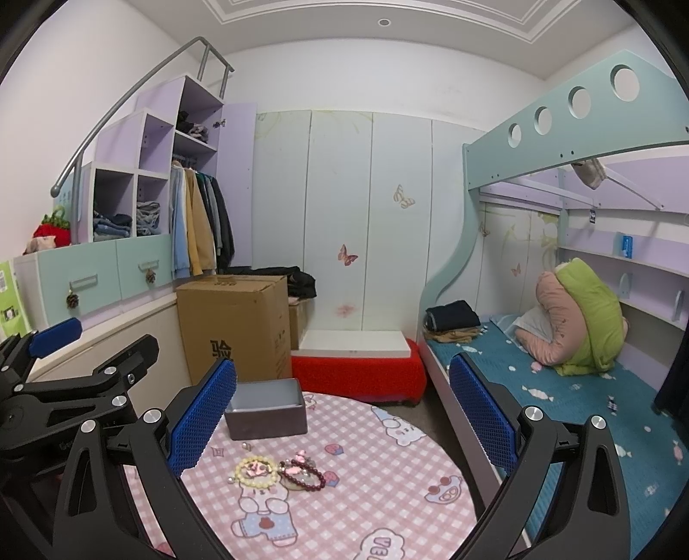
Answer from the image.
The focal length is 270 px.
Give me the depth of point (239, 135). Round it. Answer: 1.5 m
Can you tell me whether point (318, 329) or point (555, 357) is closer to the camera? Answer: Point (555, 357)
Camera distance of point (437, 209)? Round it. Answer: 1.6 m
